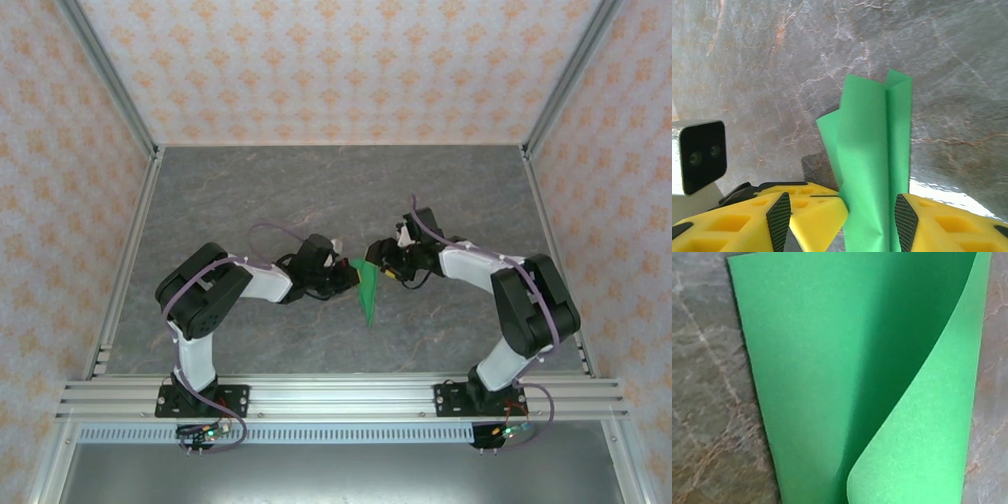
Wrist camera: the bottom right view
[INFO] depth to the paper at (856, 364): 8.9 cm
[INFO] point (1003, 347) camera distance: 16.8 cm
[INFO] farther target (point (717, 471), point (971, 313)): point (971, 313)
